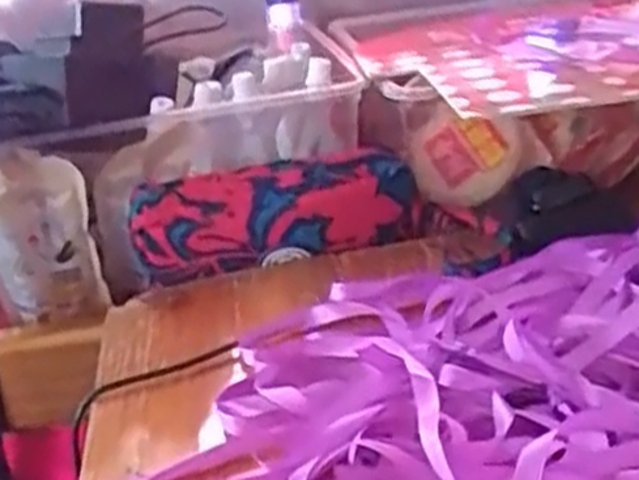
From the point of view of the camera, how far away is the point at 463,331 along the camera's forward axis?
1.542 ft

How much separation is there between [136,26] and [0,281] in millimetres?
235

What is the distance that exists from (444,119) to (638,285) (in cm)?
21.3

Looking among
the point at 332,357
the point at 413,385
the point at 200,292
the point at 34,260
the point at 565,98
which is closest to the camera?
the point at 413,385

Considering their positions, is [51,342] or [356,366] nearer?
[356,366]

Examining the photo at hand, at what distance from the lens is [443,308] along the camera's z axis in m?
0.486

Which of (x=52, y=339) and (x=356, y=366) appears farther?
(x=52, y=339)

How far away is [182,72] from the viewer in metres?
0.752

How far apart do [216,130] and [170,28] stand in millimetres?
204

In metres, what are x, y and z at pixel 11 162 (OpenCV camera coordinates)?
(-0.204, -0.051, 0.633)

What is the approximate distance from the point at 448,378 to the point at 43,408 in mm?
353

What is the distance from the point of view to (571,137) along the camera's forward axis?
64.9 cm

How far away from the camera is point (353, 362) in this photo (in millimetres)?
442

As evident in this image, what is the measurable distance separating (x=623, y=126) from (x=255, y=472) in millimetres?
367

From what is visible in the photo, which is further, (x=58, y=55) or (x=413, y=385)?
(x=58, y=55)

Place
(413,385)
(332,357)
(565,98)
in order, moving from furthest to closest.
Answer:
(565,98) > (332,357) > (413,385)

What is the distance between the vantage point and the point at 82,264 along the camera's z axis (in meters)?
0.666

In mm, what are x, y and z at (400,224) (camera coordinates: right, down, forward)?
(53, -10, 620)

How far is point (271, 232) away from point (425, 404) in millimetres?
242

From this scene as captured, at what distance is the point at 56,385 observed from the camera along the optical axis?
0.655 metres

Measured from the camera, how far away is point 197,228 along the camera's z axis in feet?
1.916

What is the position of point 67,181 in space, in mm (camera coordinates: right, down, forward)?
(-168, -39, 636)

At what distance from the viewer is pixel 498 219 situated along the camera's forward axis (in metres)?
0.578
